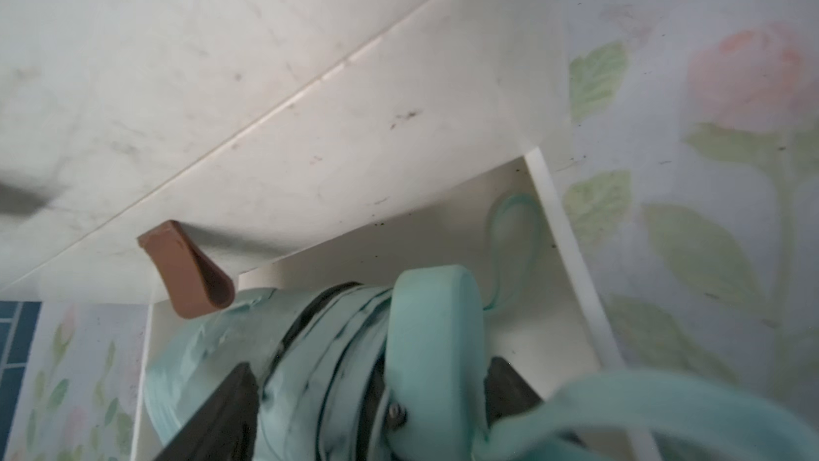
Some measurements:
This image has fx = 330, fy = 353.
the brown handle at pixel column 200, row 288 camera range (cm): 11.2
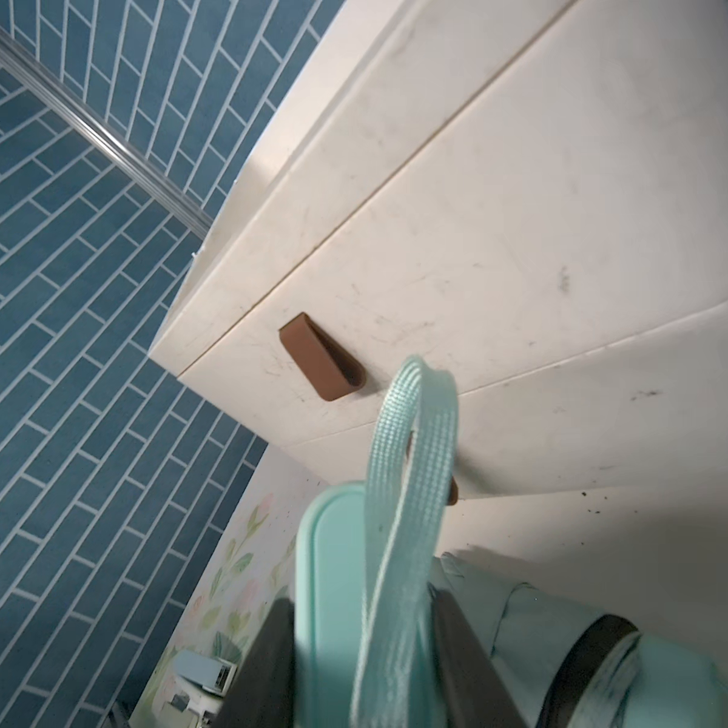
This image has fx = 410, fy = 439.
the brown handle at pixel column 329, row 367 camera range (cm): 16.5
